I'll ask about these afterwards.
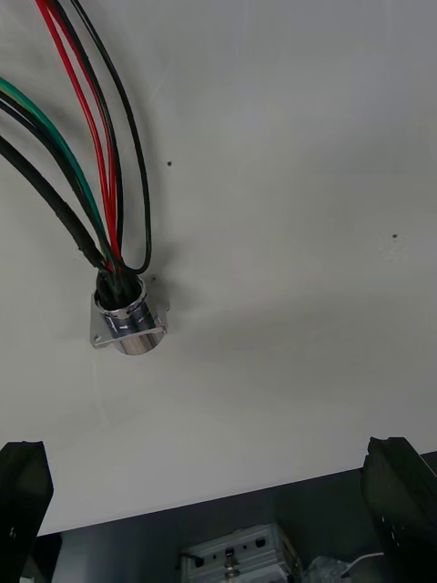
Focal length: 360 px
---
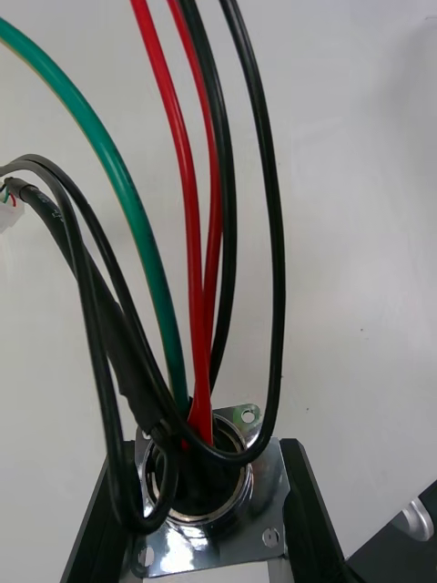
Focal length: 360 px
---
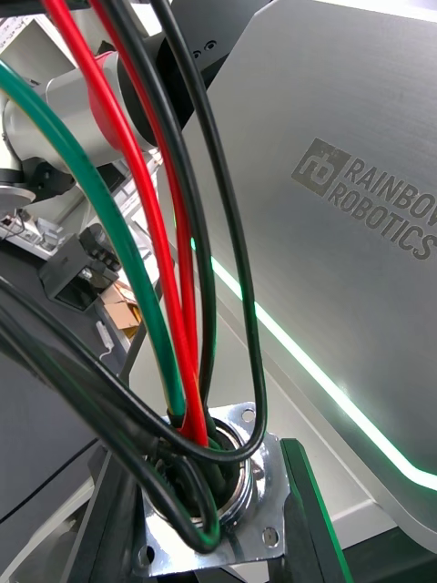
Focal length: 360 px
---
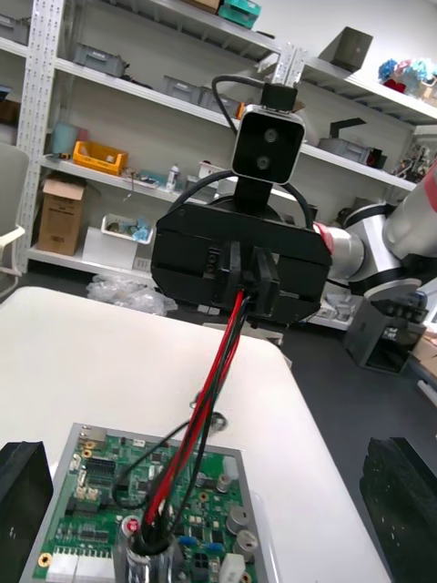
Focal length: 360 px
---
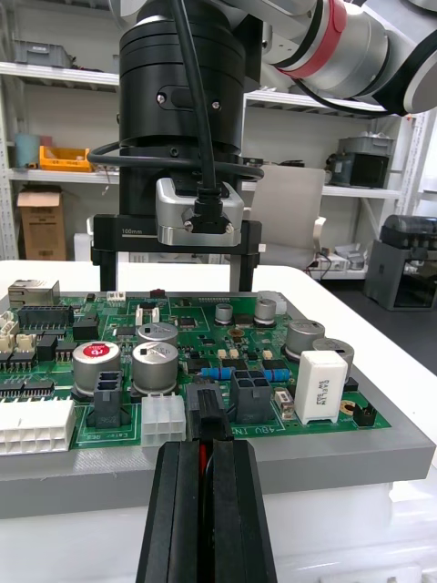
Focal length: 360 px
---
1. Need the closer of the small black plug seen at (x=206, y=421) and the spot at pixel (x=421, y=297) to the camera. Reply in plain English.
It looks like the small black plug seen at (x=206, y=421) is nearer.
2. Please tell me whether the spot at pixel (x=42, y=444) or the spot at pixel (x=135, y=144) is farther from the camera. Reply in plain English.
The spot at pixel (x=135, y=144) is deeper.
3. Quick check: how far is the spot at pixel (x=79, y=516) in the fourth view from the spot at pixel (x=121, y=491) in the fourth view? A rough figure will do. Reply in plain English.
Roughly 4 cm in a straight line.
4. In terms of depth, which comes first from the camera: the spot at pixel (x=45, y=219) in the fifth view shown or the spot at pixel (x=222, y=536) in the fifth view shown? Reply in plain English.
Pretty sure it's the spot at pixel (x=222, y=536) in the fifth view shown.
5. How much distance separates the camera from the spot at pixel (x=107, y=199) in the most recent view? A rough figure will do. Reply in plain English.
The spot at pixel (x=107, y=199) in the most recent view sits about 267 cm away.
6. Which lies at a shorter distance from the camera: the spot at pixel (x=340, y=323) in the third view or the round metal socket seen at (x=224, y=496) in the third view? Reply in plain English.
That would be the round metal socket seen at (x=224, y=496) in the third view.
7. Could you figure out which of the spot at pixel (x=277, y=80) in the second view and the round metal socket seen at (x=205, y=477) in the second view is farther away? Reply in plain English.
The farther one is the spot at pixel (x=277, y=80) in the second view.
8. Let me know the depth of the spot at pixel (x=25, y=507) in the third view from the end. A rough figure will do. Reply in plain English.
Maybe 135 cm.
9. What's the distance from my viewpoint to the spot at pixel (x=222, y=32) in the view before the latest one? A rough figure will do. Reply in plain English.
226 cm from the camera.
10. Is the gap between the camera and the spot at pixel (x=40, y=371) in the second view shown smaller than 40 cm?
Yep.
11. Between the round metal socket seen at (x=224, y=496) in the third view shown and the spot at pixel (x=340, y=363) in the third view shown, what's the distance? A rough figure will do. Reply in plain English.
My estimate is 5 cm.
